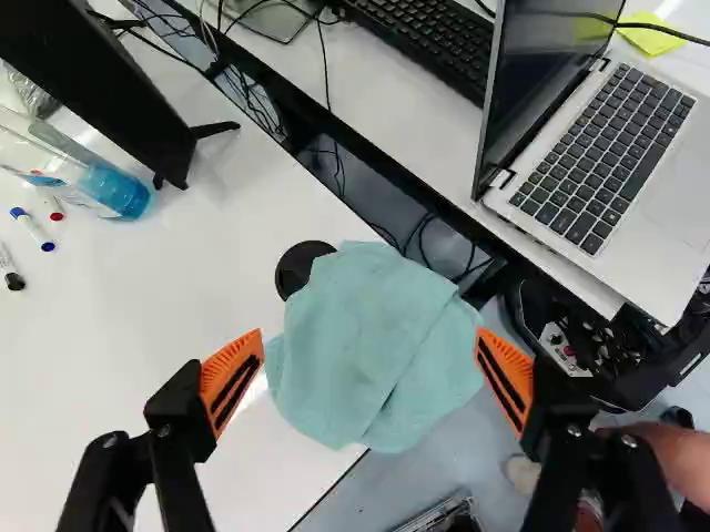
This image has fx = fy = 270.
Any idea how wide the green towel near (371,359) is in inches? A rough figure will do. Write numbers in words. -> Eight inches
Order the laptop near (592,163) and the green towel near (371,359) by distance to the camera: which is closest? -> The green towel
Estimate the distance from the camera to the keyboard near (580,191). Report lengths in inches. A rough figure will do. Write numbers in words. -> Twelve inches
